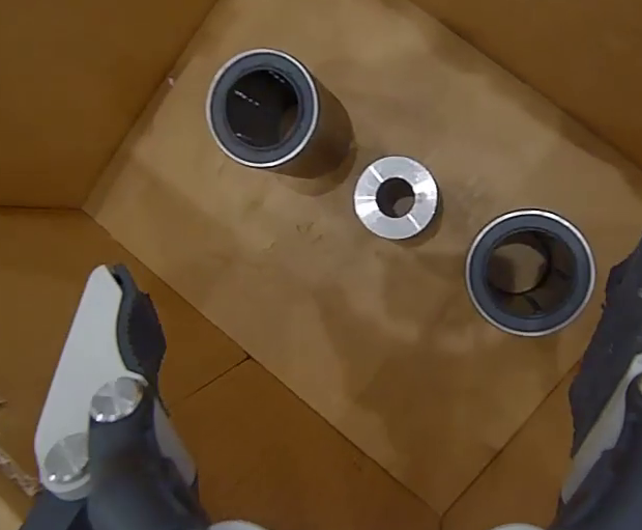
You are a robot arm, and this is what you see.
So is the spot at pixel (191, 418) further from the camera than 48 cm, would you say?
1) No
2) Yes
1
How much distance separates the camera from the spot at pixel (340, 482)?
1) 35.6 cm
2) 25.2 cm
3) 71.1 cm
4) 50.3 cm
2
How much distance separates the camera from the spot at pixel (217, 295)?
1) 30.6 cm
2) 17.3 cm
1
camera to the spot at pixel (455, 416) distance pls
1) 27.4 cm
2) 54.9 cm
1
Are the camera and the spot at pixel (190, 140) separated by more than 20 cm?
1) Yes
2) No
1
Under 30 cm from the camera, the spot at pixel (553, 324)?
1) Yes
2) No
1
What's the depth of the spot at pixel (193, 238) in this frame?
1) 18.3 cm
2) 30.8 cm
2
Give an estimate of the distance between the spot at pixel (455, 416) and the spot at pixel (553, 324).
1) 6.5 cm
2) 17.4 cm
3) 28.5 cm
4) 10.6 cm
4
